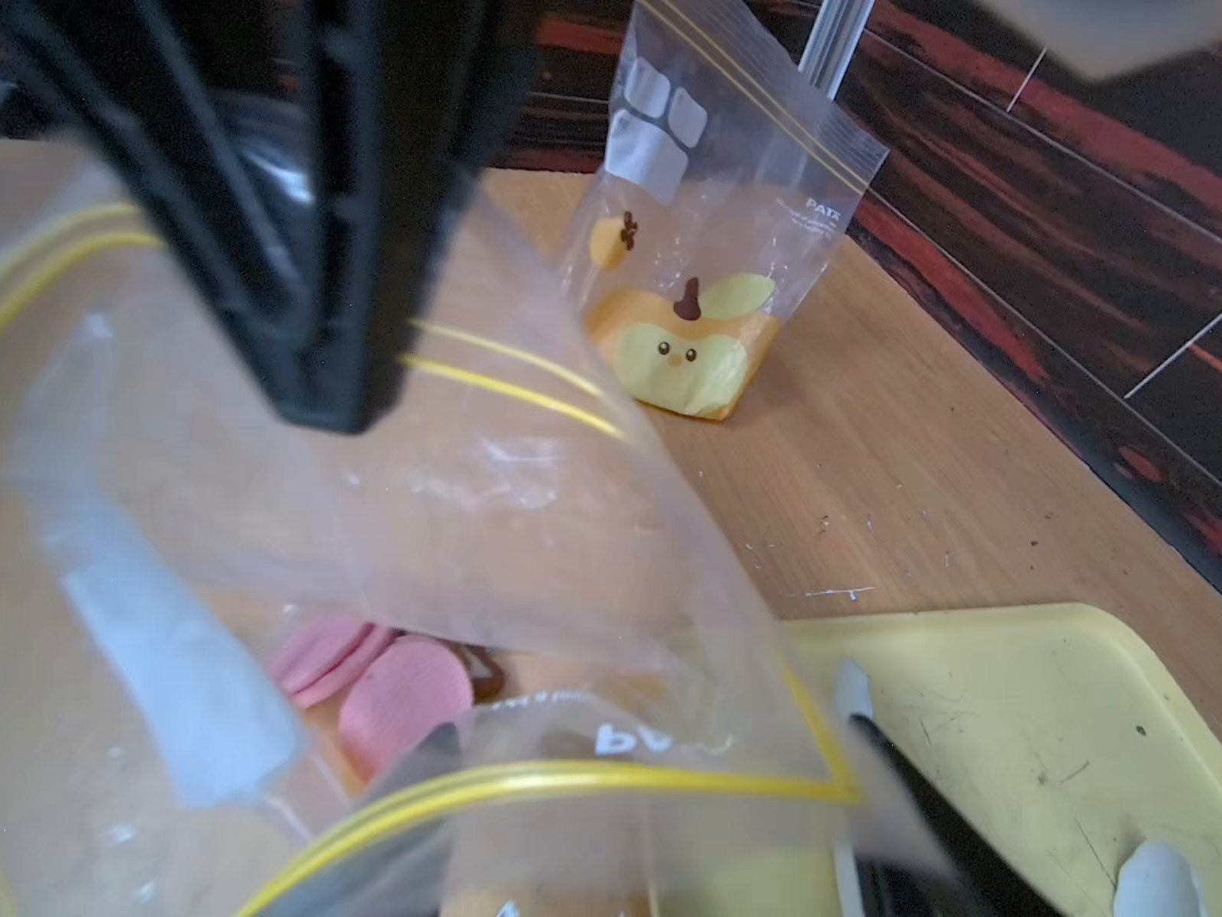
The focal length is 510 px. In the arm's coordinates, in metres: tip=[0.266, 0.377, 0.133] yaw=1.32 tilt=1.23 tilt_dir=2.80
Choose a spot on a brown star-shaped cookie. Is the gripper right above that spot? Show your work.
Brown star-shaped cookie: at (486, 669)
Spot straight below the gripper: (556, 851)
Error right in the picture ≈ -0.036 m
Error up in the picture ≈ 0.056 m
Picture right, in the arm's axes = (cos(yaw), sin(yaw)) = (cos(1.32), sin(1.32)) = (0.248, 0.969)
Picture up, in the arm's axes = (-sin(yaw), cos(yaw)) = (-0.969, 0.248)
Move = error right * picture right + error up * picture up = -0.036 * (0.248, 0.969) + 0.056 * (-0.969, 0.248) = (-0.063, -0.021) m
Target = tip + move = (0.266, 0.377) + (-0.063, -0.021) = (0.203, 0.356) m
Distance to move = sqrt((-0.063)^2 + (-0.021)^2) = 0.066 m
Lined up (within 0.02 m)? 0.066 >= 0.02, so no
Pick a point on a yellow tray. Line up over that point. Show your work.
Yellow tray: at (1048, 714)
Spot straight below the gripper: (556, 851)
Error right in the picture ≈ 0.241 m
Error up in the picture ≈ 0.061 m
Picture right, in the arm's axes = (cos(yaw), sin(yaw)) = (cos(1.32), sin(1.32)) = (0.248, 0.969)
Picture up, in the arm's axes = (-sin(yaw), cos(yaw)) = (-0.969, 0.248)
Move = error right * picture right + error up * picture up = 0.241 * (0.248, 0.969) + 0.061 * (-0.969, 0.248) = (0.001, 0.249) m
Target = tip + move = (0.266, 0.377) + (0.001, 0.249) = (0.267, 0.626) m
Distance to move = sqrt(0.001^2 + 0.249^2) = 0.249 m
Lined up to begin with (within 0.02 m)? 0.249 >= 0.02, so no
